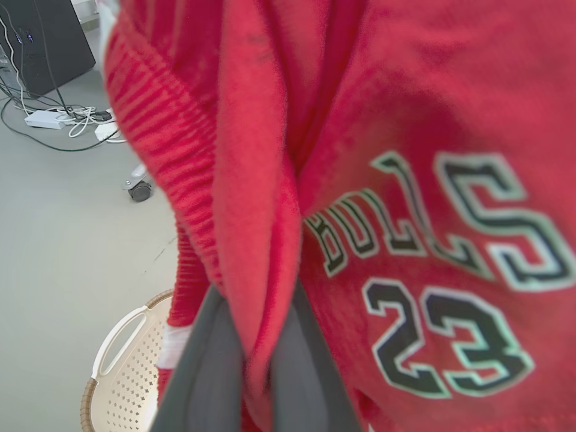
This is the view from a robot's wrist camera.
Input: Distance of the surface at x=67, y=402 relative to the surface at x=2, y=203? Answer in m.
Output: 0.751 metres
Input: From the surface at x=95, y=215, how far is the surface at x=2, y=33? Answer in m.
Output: 1.234 metres
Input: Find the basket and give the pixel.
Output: x=129, y=366
